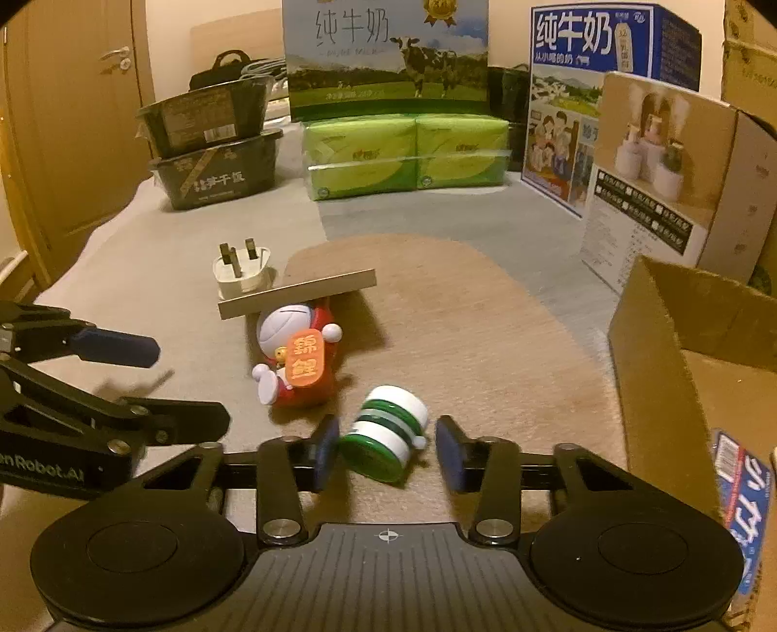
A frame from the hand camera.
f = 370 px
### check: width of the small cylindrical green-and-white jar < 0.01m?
no

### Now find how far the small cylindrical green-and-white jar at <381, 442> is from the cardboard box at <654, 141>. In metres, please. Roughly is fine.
roughly 0.26m

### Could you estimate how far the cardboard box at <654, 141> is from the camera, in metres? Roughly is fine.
Its depth is about 0.18m.

